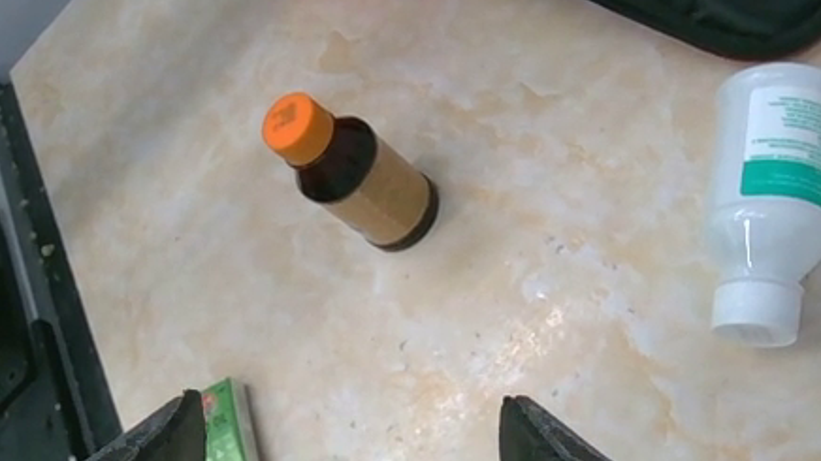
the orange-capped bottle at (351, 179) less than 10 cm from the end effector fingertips No
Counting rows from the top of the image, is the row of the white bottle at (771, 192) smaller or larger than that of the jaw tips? Smaller
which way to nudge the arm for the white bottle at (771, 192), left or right Right
